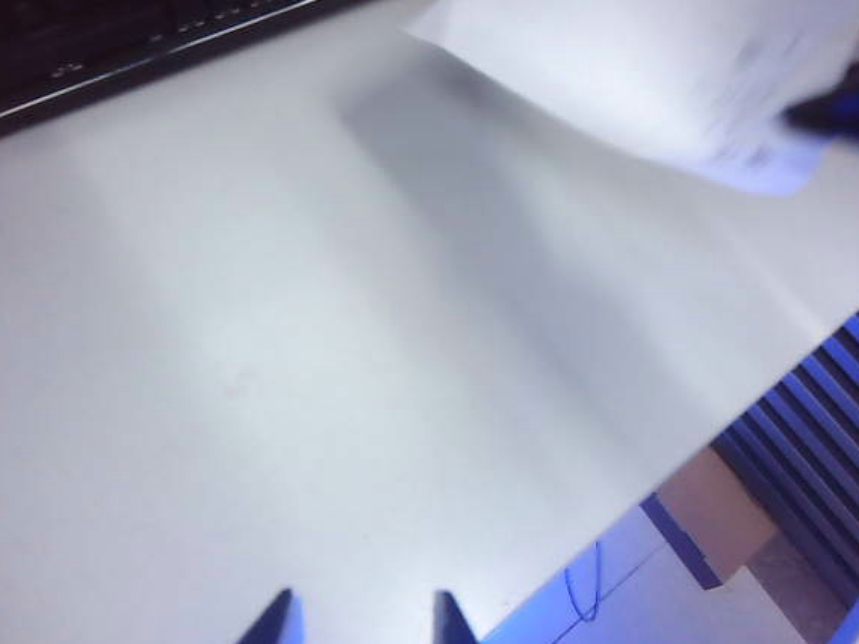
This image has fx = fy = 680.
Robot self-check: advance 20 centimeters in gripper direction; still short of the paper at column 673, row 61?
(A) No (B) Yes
(B)
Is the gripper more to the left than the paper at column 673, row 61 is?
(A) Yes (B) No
(A)
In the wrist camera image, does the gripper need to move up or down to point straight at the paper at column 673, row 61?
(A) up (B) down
(A)
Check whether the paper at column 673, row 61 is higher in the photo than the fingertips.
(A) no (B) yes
(B)
